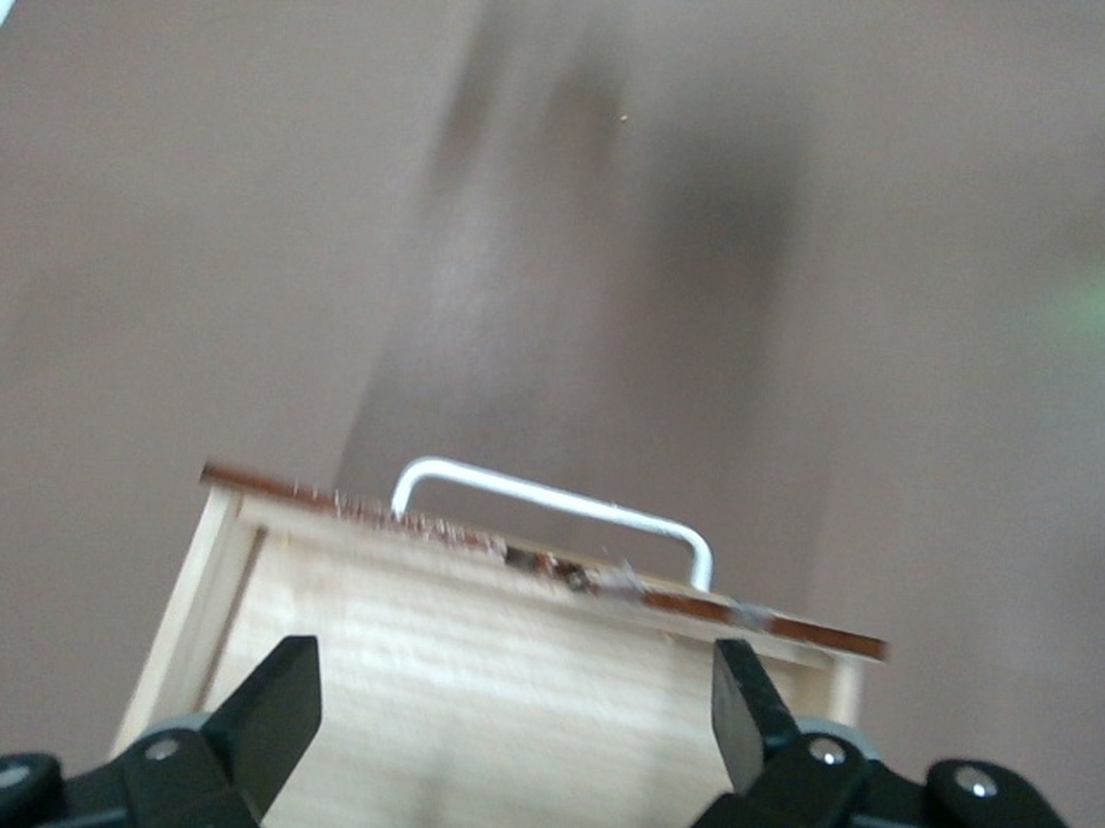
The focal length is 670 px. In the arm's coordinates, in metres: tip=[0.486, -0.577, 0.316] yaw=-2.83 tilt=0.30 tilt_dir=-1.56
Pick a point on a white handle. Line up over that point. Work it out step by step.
White handle: at (561, 504)
Spot straight below the gripper: (509, 620)
Error right in the picture ~ 0.041 m
Error up in the picture ~ 0.065 m
Picture right, in the arm's axes = (cos(yaw), sin(yaw)) = (cos(-2.83), sin(-2.83)) = (-0.952, -0.307)
Picture up, in the arm's axes = (-sin(yaw), cos(yaw)) = (0.307, -0.952)
Move = error right * picture right + error up * picture up = 0.041 * (-0.952, -0.307) + 0.065 * (0.307, -0.952) = (-0.019, -0.074) m
Target = tip + move = (0.486, -0.577) + (-0.019, -0.074) = (0.467, -0.651) m
Length of the move = sqrt((-0.019)**2 + (-0.074)**2) = 0.076 m
Lined up to begin with (within 0.02 m)? 0.076 >= 0.02, so no
